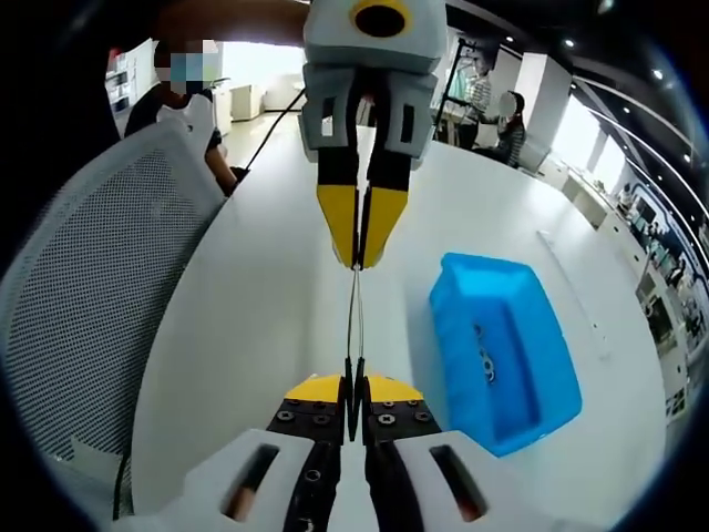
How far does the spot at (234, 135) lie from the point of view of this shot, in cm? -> about 253.2 cm
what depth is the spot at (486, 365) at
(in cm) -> about 17.6 cm
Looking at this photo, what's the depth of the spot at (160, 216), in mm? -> about 191 mm
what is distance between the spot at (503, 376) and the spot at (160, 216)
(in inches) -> about 15.5 in
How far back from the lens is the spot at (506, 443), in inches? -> about 4.9 in
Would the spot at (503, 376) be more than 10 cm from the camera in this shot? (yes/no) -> yes
